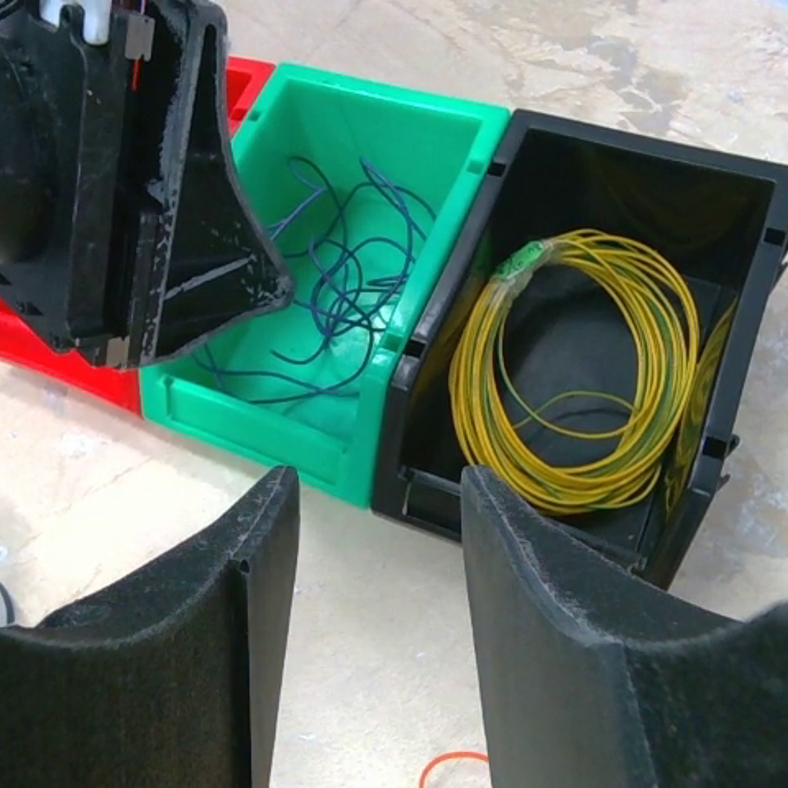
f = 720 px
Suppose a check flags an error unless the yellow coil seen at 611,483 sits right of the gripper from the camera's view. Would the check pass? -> yes
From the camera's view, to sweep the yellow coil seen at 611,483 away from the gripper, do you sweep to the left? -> no
